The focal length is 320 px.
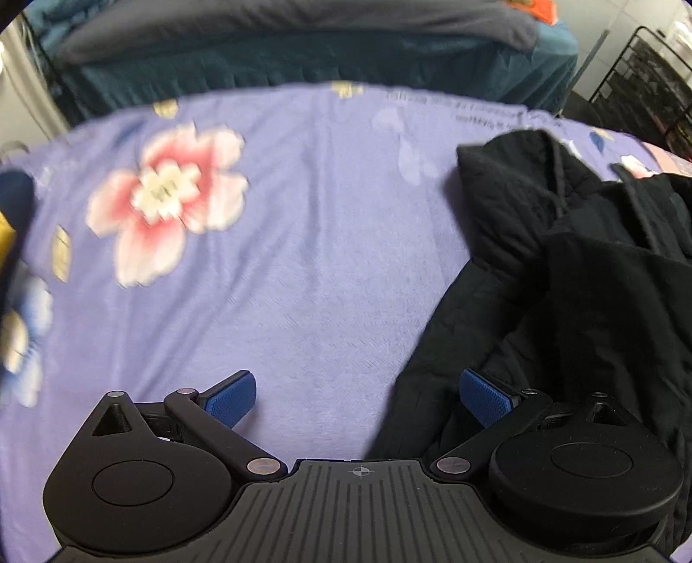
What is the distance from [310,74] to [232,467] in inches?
30.83

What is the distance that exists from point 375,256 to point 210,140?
0.184 metres

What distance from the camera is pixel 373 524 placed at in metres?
0.047

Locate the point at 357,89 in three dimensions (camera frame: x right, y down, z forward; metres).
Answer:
(0.007, -0.215, 0.289)

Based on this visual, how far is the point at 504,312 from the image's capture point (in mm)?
188

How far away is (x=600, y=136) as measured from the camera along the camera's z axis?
1.038ft

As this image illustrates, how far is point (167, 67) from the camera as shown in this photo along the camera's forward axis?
23.25 inches

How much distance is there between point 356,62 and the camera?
569 millimetres

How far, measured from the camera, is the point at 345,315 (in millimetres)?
190

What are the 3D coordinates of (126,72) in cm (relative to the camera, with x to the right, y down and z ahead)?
(-63.7, -63.6, 58.0)

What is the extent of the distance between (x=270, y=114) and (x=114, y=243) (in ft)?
0.587

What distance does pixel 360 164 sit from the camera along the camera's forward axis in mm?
239

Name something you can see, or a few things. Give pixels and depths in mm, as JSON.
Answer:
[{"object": "floral purple bedspread", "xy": [303, 259], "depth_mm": 203}]

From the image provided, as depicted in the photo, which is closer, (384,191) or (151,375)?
(151,375)

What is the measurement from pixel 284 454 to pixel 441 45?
70.5cm

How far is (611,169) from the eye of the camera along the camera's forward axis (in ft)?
0.937

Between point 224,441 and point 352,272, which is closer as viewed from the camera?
point 224,441

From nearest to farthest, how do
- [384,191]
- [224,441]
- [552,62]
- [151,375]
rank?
[224,441], [151,375], [384,191], [552,62]
